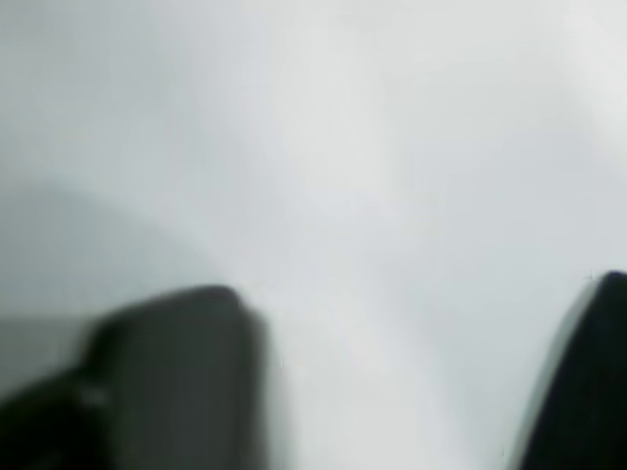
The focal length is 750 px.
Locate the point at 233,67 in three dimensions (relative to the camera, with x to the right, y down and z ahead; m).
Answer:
(-0.012, -0.027, 0.137)

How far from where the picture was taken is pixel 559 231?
0.119 metres

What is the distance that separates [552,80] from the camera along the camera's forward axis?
124mm

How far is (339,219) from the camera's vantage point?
0.128 metres

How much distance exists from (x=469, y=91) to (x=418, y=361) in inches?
1.79

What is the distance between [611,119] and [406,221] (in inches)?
1.50

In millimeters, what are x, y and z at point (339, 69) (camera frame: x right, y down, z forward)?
(5, -27, 133)

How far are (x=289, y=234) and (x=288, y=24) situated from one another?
0.035 m

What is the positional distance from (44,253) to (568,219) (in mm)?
86

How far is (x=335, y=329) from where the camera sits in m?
0.125

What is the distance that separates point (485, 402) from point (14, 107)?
9.2 centimetres

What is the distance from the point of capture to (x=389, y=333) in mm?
123

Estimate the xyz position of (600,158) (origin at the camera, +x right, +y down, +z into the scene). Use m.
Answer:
(0.047, -0.013, 0.120)

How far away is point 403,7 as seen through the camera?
13.2cm

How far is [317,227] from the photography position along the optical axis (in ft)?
0.422

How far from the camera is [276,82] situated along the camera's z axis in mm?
135

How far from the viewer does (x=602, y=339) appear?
111mm
